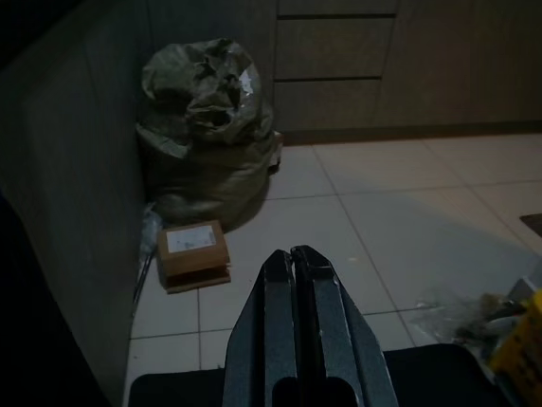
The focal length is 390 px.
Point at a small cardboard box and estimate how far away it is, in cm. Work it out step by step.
Position in the image: (191, 252)
Edges: (186, 226), (198, 287)
Size in the image = √((198 - 186)² + (287 - 226)²) = 62 px
Real size ≈ 19.5 cm
Depth = focal length · real size / size in the image = 390 · 19.5 / 62 = 122.7 cm
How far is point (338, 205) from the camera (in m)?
1.499
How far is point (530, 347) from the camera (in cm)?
83.0
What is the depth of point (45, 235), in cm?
51.0
